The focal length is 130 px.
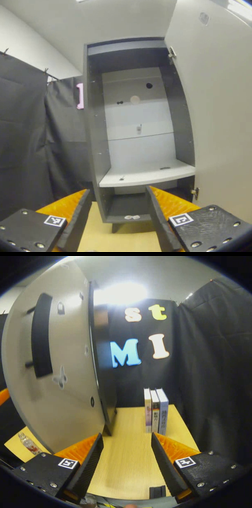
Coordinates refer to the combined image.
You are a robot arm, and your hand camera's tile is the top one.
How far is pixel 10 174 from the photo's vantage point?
610mm

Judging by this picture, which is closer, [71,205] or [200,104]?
[71,205]

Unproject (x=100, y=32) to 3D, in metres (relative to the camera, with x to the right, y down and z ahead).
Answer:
(-0.423, -1.954, 1.817)

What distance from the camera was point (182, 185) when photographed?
571 mm

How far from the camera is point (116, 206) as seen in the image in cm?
53.2

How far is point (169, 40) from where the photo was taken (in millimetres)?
446

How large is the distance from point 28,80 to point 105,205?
132.6 cm

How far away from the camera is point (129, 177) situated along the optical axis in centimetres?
45.7

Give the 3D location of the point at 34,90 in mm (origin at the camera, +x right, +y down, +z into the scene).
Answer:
(-888, -391, 1005)

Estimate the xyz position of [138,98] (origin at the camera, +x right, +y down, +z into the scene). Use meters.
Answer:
(0.071, -0.172, 0.720)

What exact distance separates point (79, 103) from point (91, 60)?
2.297ft

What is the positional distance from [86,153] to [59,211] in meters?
0.970

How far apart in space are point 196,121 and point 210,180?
226mm

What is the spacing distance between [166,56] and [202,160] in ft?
1.862

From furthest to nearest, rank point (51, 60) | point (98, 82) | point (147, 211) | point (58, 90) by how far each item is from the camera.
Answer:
point (51, 60), point (58, 90), point (98, 82), point (147, 211)

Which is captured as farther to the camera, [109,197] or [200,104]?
[109,197]

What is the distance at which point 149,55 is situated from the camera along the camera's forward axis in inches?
22.66

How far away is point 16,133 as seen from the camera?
756 mm

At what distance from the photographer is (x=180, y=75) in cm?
46.0

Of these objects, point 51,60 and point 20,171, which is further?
point 51,60

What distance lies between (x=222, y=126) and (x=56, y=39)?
2817 mm

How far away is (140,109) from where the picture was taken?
711 millimetres

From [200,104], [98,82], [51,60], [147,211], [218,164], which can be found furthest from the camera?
[51,60]
